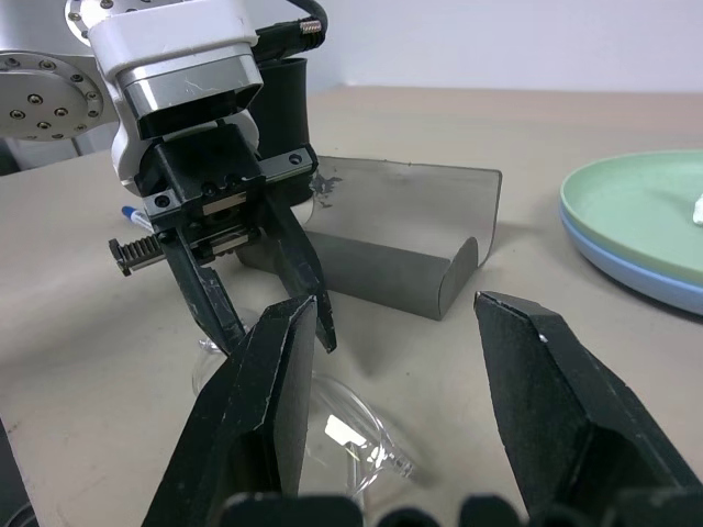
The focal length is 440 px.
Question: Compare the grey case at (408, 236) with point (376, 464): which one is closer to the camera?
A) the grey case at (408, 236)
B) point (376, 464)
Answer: B

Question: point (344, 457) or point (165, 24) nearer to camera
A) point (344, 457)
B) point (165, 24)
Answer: B

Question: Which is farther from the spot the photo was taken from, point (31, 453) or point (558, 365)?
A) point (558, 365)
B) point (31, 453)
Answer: B

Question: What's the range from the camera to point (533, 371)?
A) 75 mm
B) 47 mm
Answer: A

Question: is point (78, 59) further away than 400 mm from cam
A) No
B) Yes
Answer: A

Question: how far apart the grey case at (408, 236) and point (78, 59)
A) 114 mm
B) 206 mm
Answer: B

